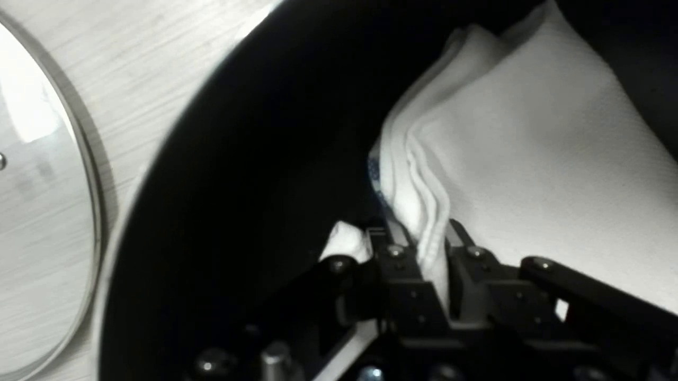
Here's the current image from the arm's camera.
> How far does the camera sit from the folded white cloth @ (540, 147)? A rough figure will do.
Roughly 176 millimeters.
> How far back from the lens is the surface at (532, 328)? A rough figure will do.
Roughly 88 millimeters from the viewpoint.
> I wonder if the surface at (69, 54) is further away from the camera than the surface at (482, 281). Answer yes or no.
Yes
> What is the direct line distance between the folded white cloth @ (540, 147) and the surface at (615, 150)? A rough figure will do.
I get 32 millimeters.
> What is the distance between the camera and the surface at (660, 295)? A rough figure will do.
Maybe 183 millimeters.
> From where this photo was taken, how far away is the surface at (499, 125)? A rough figure will do.
I'd say 171 millimeters.
> what's the real distance the surface at (499, 125) to the surface at (599, 193)
A rough figure will do.
Best guess: 59 millimeters.
